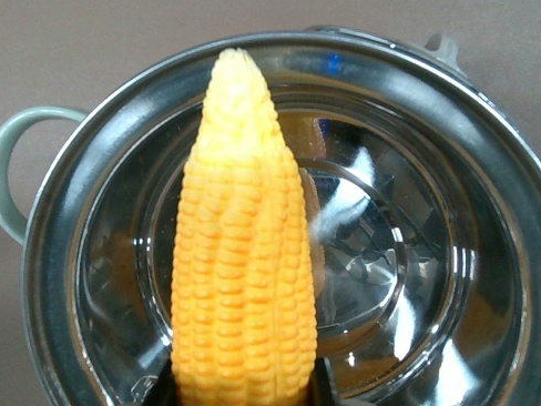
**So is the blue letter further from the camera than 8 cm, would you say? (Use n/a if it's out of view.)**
n/a

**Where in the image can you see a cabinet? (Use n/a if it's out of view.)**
n/a

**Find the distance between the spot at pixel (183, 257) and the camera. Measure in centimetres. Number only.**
13.3

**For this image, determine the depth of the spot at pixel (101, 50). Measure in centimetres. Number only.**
30.5

